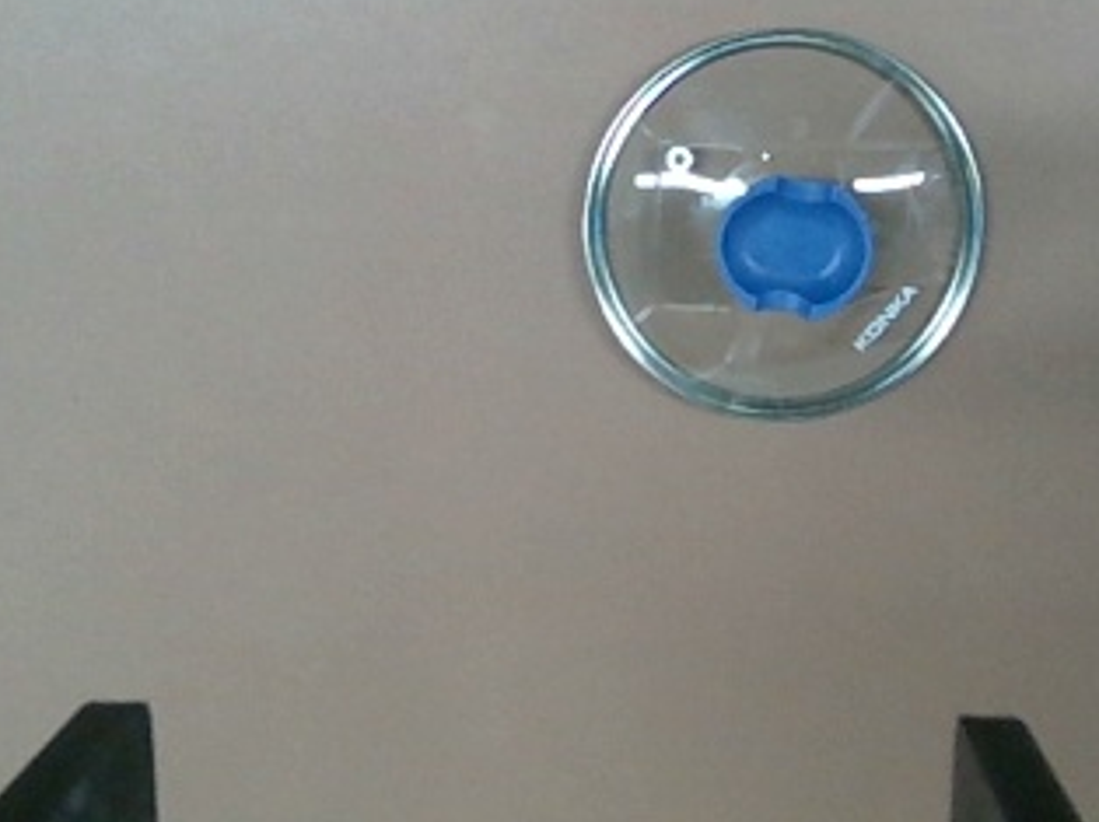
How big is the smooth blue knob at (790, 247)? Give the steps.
Actual size ≈ 6.3 cm
Endpoints: (718, 238), (874, 258)
Apparent size = √((874 - 718)² + (258 - 238)²) = 157 px
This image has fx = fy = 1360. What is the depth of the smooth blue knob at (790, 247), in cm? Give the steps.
Distance from the camera = focal length · actual size / apparent size = 1360 · 6.3 / 157 = 54.6 cm
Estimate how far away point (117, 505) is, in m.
0.63
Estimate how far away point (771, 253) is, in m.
0.54
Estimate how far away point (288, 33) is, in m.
0.58
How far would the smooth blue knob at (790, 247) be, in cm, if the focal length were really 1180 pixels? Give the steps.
Distance from the camera = focal length · actual size / apparent size = 1180 · 6.3 / 157 = 47.4 cm
